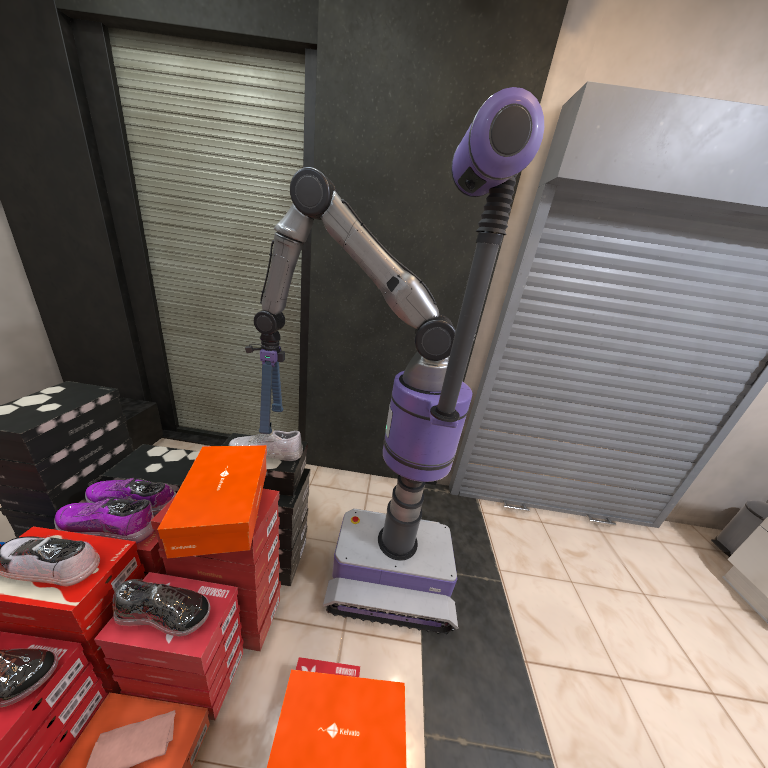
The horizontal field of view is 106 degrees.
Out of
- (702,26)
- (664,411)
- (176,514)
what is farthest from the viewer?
(664,411)

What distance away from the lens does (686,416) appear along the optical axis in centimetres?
176.2

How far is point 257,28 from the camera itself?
4.195ft

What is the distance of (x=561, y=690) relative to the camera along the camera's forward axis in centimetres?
118.2

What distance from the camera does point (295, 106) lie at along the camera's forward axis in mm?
1444

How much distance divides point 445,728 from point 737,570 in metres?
1.98

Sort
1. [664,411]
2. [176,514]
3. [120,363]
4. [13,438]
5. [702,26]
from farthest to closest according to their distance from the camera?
[120,363], [664,411], [702,26], [13,438], [176,514]

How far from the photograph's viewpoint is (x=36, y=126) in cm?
149.0

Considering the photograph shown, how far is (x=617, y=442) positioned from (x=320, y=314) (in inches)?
80.08

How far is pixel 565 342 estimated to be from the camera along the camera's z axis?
1653mm

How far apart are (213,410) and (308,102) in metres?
1.99

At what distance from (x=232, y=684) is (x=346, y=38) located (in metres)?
2.61

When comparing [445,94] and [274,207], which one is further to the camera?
[274,207]

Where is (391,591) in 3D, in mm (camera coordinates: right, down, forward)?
(34, 938, 1314)

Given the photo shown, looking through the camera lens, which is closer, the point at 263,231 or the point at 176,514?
the point at 176,514

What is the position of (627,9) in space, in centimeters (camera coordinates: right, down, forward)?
(96.5, -148.4, 115.2)

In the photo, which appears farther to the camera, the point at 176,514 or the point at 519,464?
the point at 519,464

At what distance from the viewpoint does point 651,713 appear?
3.789 feet

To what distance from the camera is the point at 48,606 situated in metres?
0.77

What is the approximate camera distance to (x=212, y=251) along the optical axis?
5.739 feet

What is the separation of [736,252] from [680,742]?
2.12 m

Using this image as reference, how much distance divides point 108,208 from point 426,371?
6.830 ft

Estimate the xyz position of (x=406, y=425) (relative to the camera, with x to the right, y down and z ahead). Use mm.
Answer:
(79, 146, 1019)
